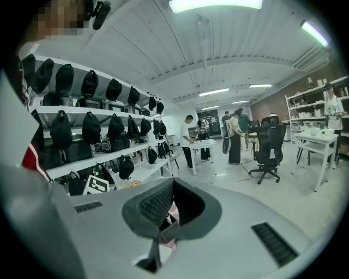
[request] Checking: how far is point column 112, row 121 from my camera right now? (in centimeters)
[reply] 63.7 cm from the camera.
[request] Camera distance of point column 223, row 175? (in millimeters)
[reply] Maybe 1595 mm.
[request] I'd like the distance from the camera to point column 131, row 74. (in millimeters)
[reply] The depth is 1702 mm.
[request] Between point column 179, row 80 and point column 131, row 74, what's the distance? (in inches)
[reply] ~62.0 in
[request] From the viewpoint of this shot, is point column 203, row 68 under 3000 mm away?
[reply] Yep.
